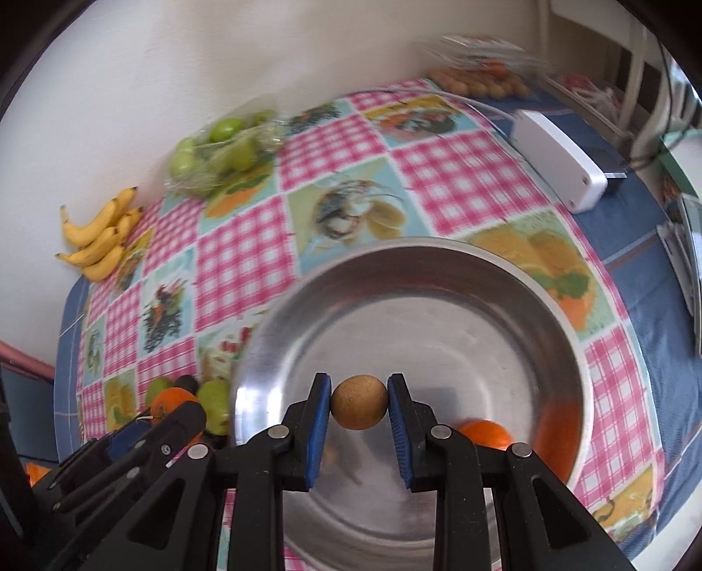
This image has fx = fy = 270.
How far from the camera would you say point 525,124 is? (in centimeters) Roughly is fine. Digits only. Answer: 19
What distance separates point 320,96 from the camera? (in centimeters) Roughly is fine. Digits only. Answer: 33
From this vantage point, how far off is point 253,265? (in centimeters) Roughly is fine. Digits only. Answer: 25
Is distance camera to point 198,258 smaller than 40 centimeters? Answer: yes
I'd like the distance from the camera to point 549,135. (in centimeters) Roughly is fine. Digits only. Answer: 16
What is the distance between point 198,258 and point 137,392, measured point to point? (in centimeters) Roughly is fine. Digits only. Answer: 19
